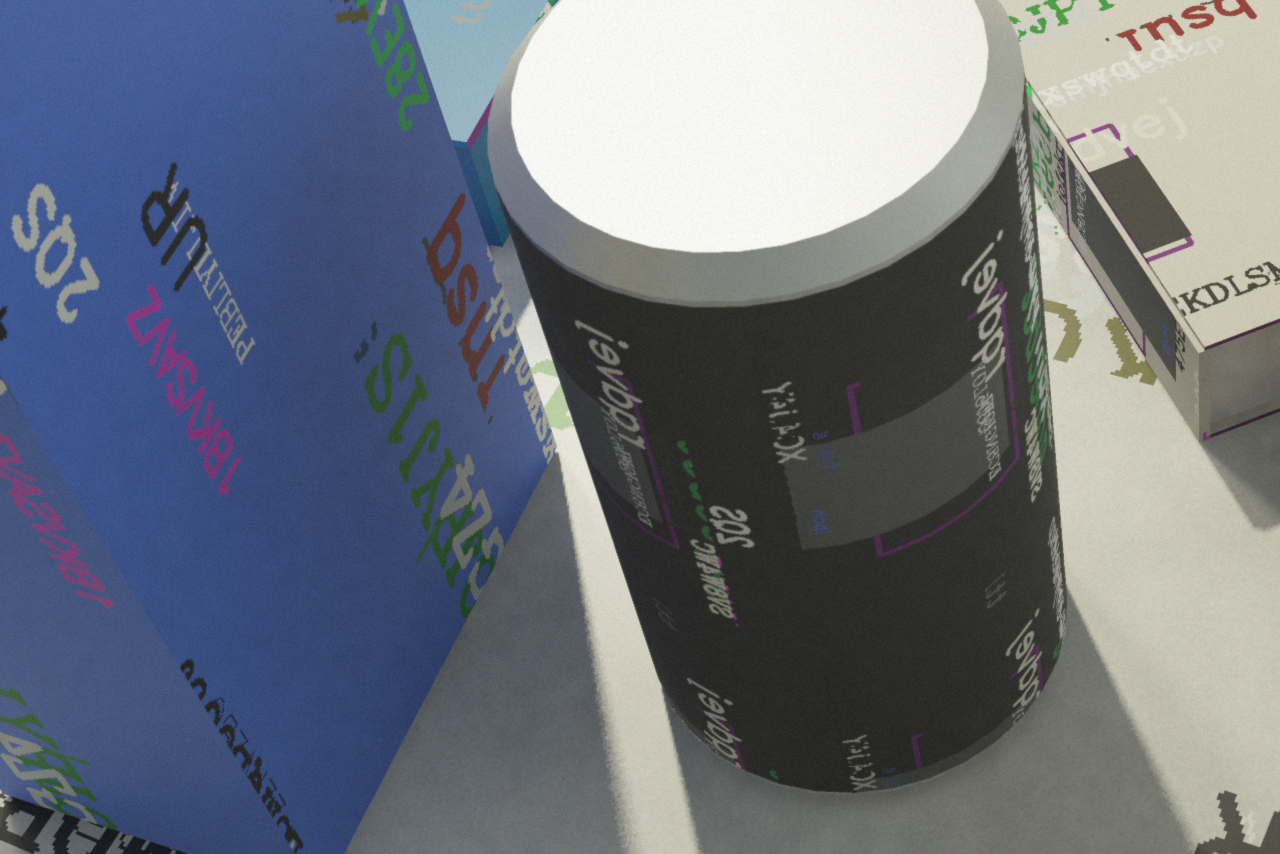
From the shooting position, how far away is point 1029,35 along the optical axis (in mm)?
424

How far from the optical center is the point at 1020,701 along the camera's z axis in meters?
0.358

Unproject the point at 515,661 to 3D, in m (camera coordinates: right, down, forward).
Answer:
(-0.020, 0.038, 0.391)

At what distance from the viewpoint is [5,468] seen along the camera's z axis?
290 mm

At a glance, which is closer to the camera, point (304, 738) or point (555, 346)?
point (555, 346)

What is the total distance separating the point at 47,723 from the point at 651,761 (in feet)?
0.302

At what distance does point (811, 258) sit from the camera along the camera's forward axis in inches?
10.67

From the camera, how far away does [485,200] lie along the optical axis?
439 mm

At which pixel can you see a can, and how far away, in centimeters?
[803,362], 28.1 centimeters

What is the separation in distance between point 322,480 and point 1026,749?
114mm

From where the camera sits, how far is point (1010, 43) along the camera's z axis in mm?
288

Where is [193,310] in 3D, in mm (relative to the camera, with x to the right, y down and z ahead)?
(-57, -15, 304)

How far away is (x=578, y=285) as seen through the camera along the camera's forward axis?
0.925 feet

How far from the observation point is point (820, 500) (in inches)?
11.88

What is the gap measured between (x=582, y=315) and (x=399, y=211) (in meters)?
0.069

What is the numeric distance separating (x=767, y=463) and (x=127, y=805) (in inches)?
5.25

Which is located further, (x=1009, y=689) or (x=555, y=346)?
(x=1009, y=689)

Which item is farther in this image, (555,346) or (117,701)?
(117,701)
